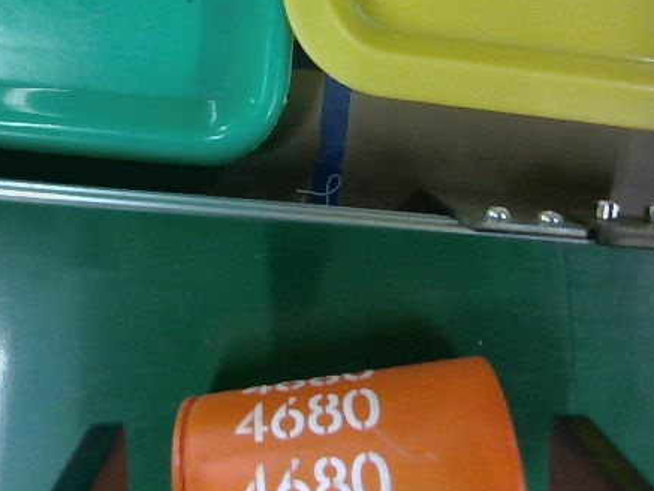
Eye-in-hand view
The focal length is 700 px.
The distance from the camera to the orange cylinder is 146 mm.
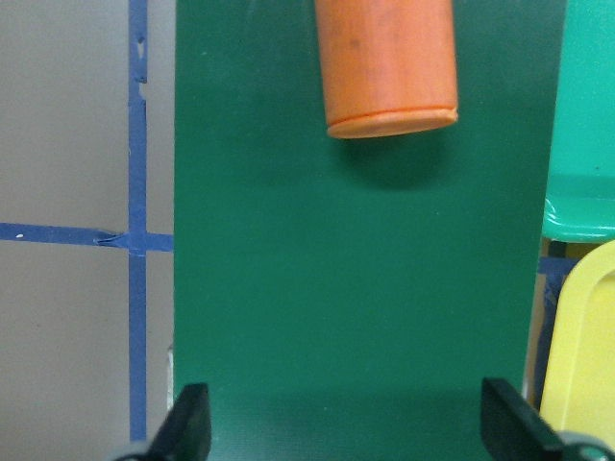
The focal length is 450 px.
The distance from the camera to the orange cylinder is 137 mm.
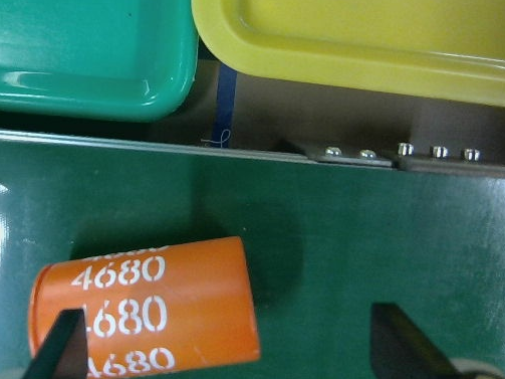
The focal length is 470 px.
The distance from the camera to the orange cylinder is 166 mm.
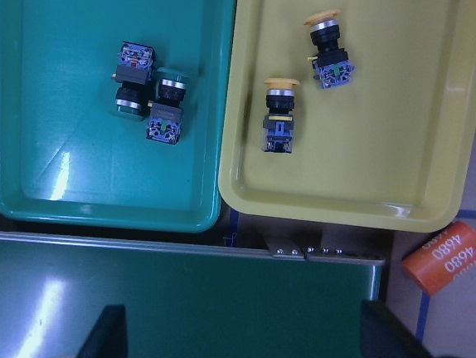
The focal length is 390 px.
The distance from the camera to the orange cylinder is 414 mm.
